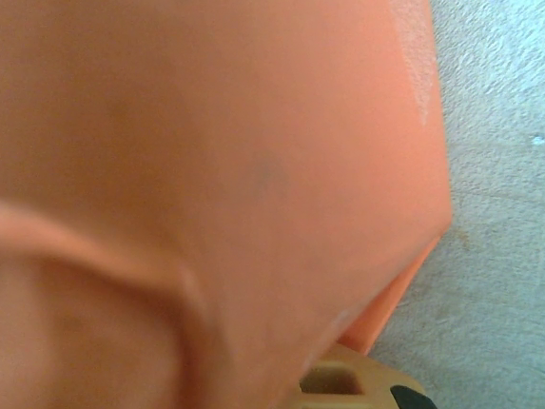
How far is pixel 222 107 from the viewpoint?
8.4 centimetres

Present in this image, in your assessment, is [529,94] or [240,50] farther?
[240,50]

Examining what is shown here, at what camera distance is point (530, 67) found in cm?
6.2

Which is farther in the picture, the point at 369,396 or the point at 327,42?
the point at 327,42

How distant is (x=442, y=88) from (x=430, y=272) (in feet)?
0.12

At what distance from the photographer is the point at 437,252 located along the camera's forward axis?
7.2cm

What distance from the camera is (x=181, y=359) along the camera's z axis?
0.07 meters

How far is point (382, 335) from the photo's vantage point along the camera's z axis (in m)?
0.08

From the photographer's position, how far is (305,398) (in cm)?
6.0

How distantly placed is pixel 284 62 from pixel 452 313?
6.3cm

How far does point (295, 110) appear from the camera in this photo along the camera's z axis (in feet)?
0.27

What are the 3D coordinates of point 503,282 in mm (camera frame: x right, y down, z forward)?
(41, 14, 66)

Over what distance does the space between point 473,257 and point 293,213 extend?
0.118ft

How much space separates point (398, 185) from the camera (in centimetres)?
7.7

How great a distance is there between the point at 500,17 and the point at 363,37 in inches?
1.02

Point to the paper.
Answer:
(209, 173)

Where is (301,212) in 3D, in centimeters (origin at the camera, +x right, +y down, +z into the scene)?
(0.6, 0.2, 8.1)
